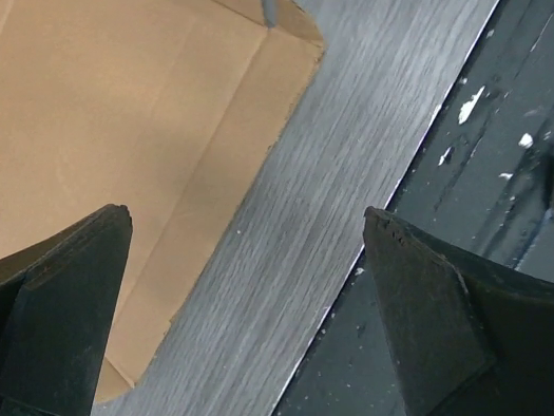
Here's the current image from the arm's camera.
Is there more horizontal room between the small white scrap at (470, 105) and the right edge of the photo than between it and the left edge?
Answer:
no
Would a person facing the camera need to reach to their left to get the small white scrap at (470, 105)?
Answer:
yes
